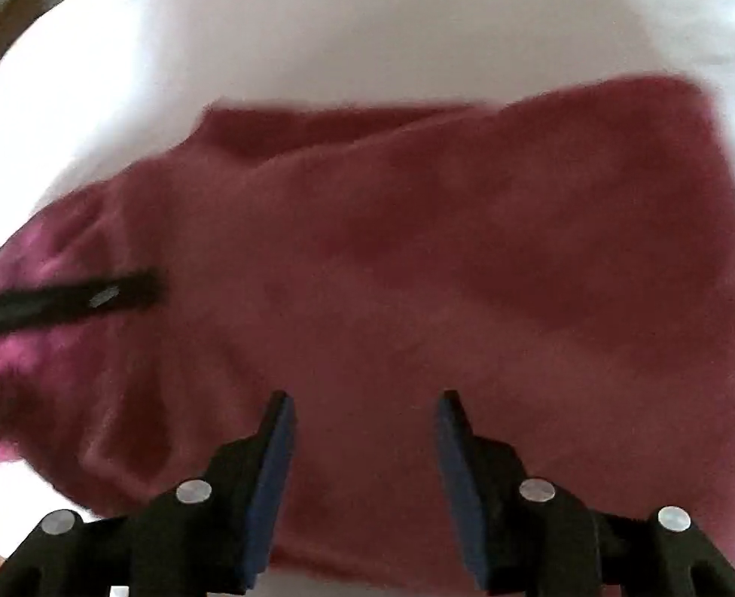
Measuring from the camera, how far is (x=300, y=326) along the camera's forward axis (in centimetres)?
23.3

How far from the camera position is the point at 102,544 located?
0.208ft

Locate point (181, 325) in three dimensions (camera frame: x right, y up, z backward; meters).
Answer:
(-0.109, -0.016, -0.257)

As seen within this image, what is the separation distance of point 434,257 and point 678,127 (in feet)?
0.47

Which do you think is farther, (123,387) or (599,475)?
(123,387)

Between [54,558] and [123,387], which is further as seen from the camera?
[123,387]

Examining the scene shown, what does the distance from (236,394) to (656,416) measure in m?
0.20

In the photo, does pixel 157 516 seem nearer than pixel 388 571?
Yes

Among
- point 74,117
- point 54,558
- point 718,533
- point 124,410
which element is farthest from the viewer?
point 74,117

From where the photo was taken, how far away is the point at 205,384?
241mm

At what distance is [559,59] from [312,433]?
258mm

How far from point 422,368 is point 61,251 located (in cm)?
30.0

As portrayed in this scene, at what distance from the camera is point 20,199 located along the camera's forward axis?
1.453 feet

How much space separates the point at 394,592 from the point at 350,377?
113mm

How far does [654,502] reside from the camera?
158 millimetres

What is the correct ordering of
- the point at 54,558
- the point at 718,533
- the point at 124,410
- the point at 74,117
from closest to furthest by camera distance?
the point at 54,558
the point at 718,533
the point at 124,410
the point at 74,117

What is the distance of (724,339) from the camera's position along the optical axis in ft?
0.54

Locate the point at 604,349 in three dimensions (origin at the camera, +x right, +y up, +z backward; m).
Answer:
(0.104, -0.023, -0.184)

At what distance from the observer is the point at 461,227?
21.3 cm

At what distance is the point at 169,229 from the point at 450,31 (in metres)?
0.23

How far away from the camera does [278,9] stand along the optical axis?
0.34m

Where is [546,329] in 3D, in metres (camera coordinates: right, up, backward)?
(0.079, -0.014, -0.195)

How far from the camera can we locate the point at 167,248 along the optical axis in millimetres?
272
